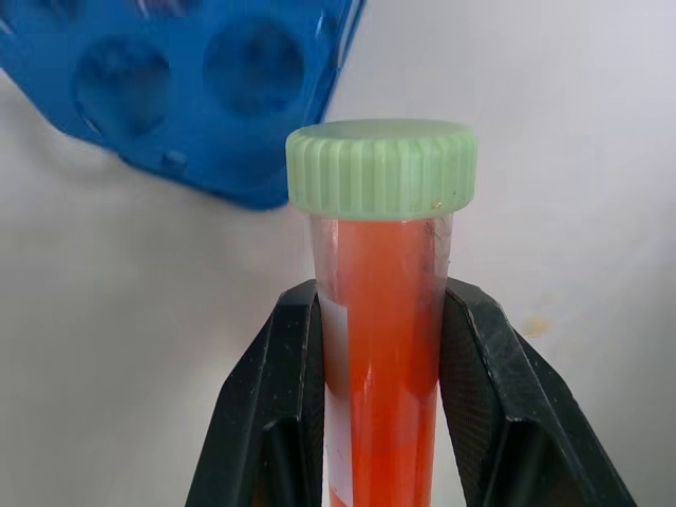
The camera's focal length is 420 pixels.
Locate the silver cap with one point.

no silver cap in view

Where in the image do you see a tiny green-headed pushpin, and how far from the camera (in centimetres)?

not in this picture

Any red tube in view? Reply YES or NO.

YES

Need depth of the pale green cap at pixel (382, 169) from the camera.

about 6.2 cm

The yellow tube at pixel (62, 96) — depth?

not found

